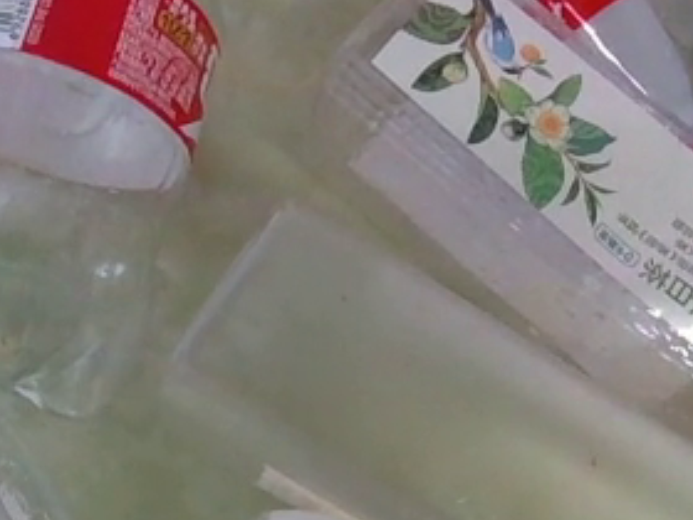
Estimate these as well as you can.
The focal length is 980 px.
[INFO] d_depth(the surface at x=483, y=310, the surface at x=600, y=508) (centimetres): 4.0
[INFO] lens-to-red-labelled bottle at x=45, y=110 distance (centimetres): 21.6
[INFO] the flower-labelled bottle at x=602, y=196 distance from lens (centimetres): 22.9
[INFO] distance camera to the surface at x=634, y=352 (centimetres): 22.8
